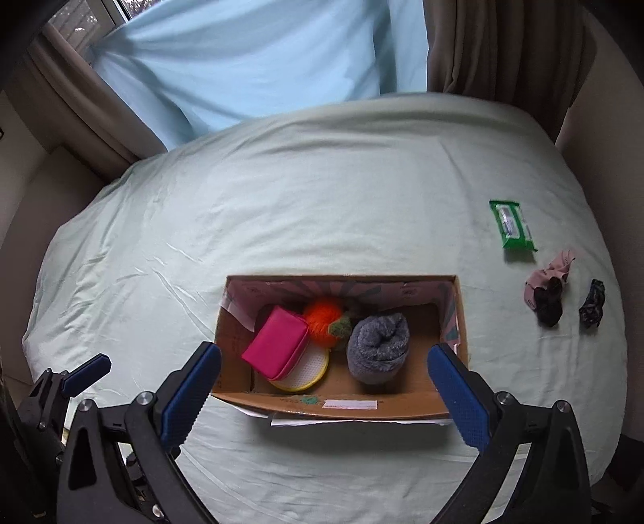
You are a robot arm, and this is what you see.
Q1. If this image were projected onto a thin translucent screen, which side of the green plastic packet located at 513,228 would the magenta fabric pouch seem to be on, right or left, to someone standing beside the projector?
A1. left

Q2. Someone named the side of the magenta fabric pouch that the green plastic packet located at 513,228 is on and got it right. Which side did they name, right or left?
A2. right

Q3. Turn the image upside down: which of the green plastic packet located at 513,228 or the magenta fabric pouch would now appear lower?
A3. the green plastic packet

